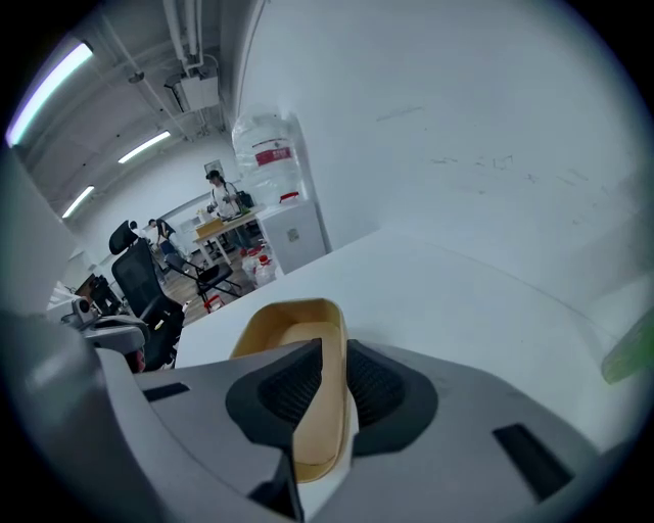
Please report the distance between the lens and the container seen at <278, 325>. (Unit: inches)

~7.5 inches

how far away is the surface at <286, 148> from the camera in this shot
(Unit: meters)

~0.649 meters

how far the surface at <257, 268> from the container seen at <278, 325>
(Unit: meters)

~1.144 meters

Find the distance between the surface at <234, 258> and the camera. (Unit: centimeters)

~294.5 centimeters

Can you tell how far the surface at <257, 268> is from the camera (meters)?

~1.204 meters

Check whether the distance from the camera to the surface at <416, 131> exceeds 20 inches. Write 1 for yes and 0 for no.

0

